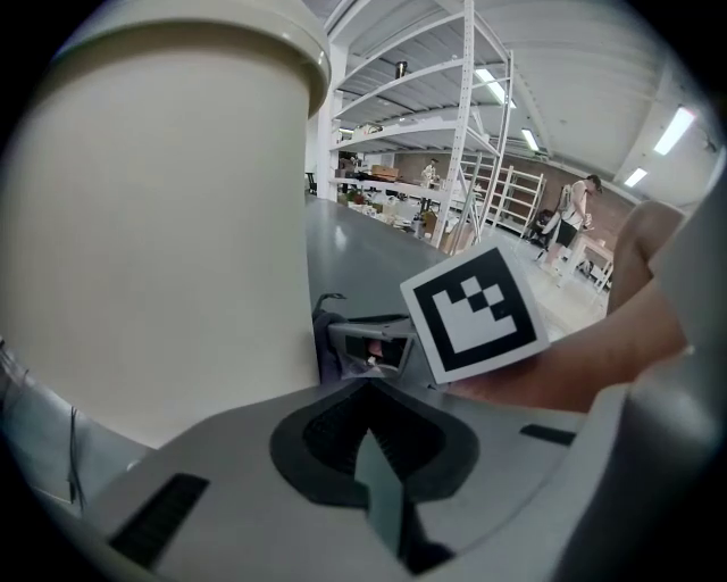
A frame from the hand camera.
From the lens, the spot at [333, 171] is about 208.6 cm away.
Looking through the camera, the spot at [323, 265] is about 68.4 cm away.
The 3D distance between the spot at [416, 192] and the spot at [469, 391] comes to 121.8 cm.
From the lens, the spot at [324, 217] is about 135.3 cm away.
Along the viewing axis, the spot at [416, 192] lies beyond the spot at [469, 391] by 92.6 cm.
